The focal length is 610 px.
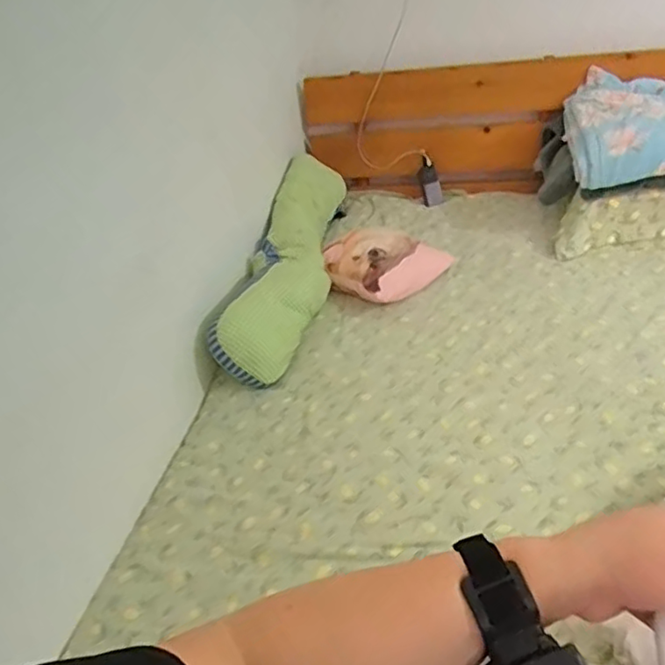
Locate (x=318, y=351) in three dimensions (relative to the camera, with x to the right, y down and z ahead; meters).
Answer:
(-0.030, 0.042, 1.349)

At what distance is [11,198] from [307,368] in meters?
0.935

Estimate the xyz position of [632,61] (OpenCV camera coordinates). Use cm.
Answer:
(81.3, -73.4, 165.4)

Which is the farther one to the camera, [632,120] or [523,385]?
[632,120]

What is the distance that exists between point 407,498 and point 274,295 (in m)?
0.500

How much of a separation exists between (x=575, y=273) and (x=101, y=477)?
115.9 cm

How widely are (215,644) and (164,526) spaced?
0.711m

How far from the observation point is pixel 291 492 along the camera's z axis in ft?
3.385

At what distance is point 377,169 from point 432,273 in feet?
1.993

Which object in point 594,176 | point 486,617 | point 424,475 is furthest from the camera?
point 594,176

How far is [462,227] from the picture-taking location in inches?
67.21

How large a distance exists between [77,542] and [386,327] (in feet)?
2.519

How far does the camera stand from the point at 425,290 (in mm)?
1469

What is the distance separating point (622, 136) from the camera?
1445 millimetres

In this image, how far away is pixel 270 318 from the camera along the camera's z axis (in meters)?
1.246

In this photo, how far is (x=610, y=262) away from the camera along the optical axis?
1.483 metres

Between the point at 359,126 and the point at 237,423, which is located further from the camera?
the point at 359,126

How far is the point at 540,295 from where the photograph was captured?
1433 millimetres

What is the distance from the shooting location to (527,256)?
1539mm

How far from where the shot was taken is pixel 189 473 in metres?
1.085

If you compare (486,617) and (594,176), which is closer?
(486,617)

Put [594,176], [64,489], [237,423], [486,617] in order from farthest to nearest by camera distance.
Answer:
[594,176], [237,423], [64,489], [486,617]

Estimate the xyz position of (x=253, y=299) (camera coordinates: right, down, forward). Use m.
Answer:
(-0.161, -0.067, 1.238)
